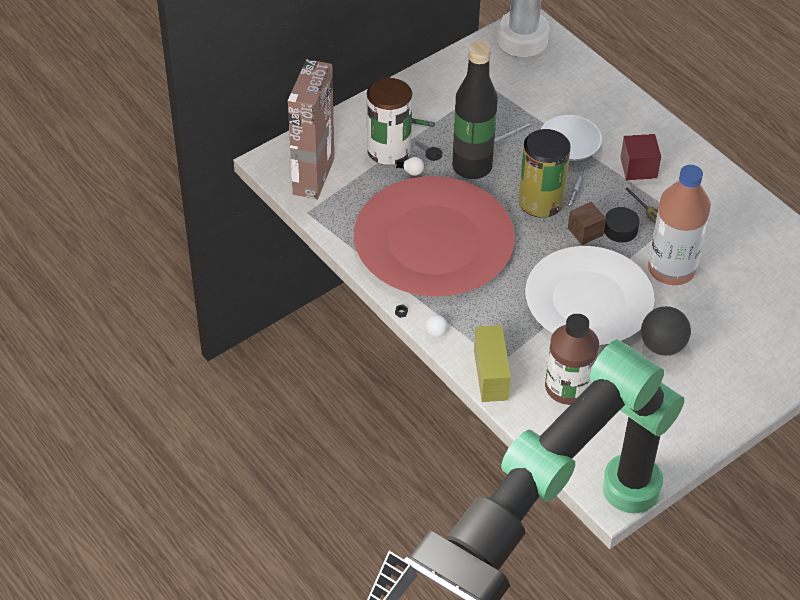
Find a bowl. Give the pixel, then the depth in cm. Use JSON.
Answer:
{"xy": [578, 135], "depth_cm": 255.5}

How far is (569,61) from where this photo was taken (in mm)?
2667

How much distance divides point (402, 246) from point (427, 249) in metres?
0.036

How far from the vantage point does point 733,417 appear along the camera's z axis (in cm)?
223.1

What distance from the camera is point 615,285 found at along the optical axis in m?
2.368

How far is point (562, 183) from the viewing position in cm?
240.9

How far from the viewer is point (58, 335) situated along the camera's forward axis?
122.19 inches

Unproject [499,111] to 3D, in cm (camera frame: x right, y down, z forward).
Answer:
(15.2, -28.8, 259.2)

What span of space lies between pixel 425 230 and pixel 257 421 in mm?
701

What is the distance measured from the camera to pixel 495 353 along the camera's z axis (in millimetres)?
2229

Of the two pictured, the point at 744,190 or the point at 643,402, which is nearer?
the point at 643,402

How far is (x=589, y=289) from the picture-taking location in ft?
7.751

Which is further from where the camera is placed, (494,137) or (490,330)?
(494,137)

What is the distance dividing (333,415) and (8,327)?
632 millimetres

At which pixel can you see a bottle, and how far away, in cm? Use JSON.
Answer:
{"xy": [680, 229], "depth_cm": 228.7}

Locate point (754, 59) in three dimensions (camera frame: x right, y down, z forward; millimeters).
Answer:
(753, -511, 3602)

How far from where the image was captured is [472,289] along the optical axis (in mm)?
2346

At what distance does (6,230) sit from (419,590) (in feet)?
3.648

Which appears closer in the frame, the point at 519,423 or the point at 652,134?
the point at 519,423
